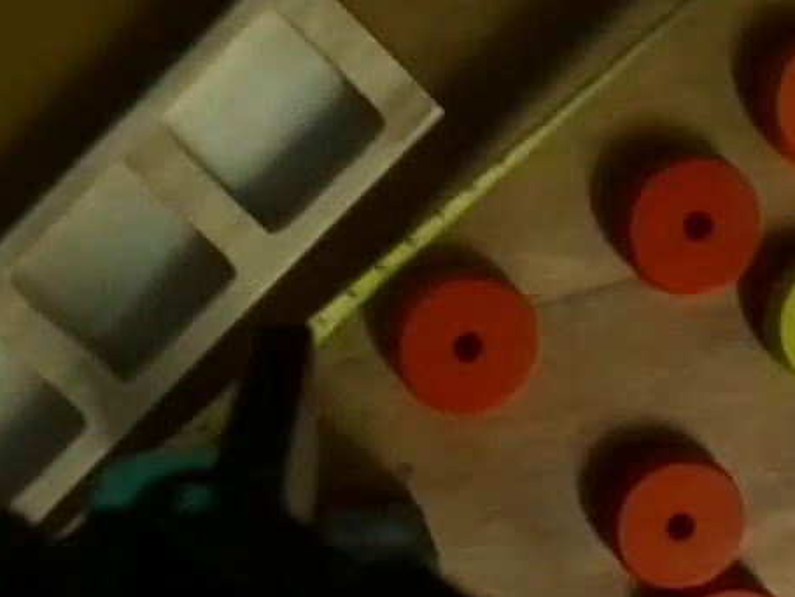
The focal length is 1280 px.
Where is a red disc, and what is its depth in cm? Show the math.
Pixel: (692, 216)
Edges: (691, 158), (691, 294)
Apparent span = 294 - 158 = 136 px
Real span ≈ 3.5 cm
Distance from the camera = focal length × real span / apparent span = 1280 × 3.5 / 136 = 32.9 cm
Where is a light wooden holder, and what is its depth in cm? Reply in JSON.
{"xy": [226, 172], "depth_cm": 31.8}
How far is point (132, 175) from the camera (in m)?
0.311
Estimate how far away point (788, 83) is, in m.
0.329
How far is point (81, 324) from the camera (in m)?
0.319
